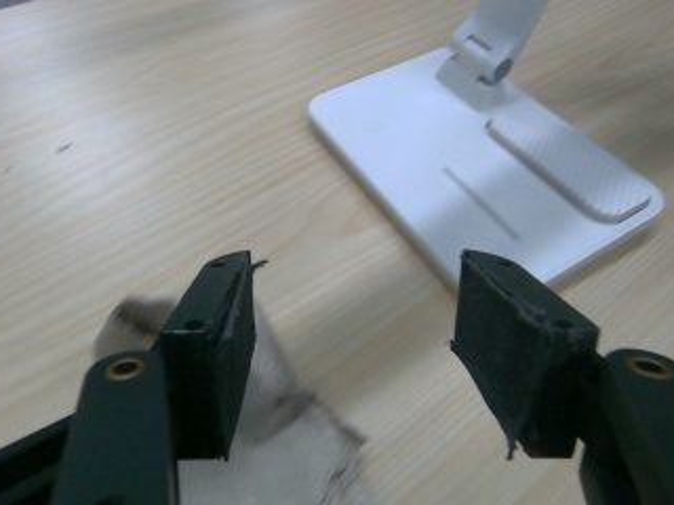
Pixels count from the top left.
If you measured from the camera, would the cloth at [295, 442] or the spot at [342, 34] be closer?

cloth at [295, 442]

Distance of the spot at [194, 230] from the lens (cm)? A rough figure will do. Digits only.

23

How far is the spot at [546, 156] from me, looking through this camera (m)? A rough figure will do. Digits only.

0.25

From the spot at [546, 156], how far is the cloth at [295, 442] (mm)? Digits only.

192

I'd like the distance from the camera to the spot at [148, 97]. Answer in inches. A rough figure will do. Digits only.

12

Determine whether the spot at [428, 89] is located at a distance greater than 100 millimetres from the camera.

Yes.

